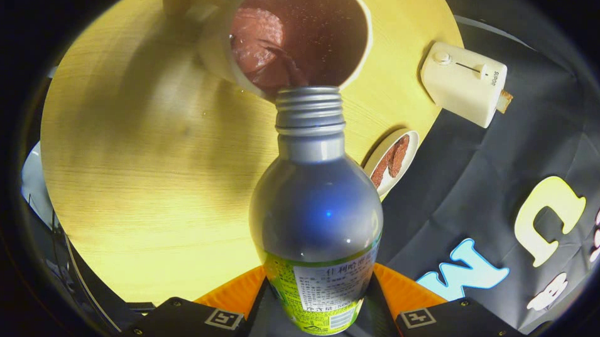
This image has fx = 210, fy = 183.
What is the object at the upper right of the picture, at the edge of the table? A cream-coloured toaster-like appliance
Could you figure out which of the cream-coloured box-like appliance at (x=463, y=82) and the held bottle at (x=316, y=213) is farther away? Format: JSON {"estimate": "cream-coloured box-like appliance"}
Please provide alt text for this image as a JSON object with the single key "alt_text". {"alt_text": "Wrist-camera view of a gripper holding a metal bottle beside an open container over a round wooden table"}
Pixel (x=188, y=81) or pixel (x=411, y=320), which one's closer? Format: JSON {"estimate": "pixel (x=411, y=320)"}
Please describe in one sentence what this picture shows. A gripper with orange fingers holds a silver metal bottle with a green label up to a container with a reddish-brown interior, above a round wooden table that also holds a small dish and a cream-coloured appliance.
What distance is the point at (x=392, y=160) from the camera at? Answer in millimetres. Format: JSON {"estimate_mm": 470}
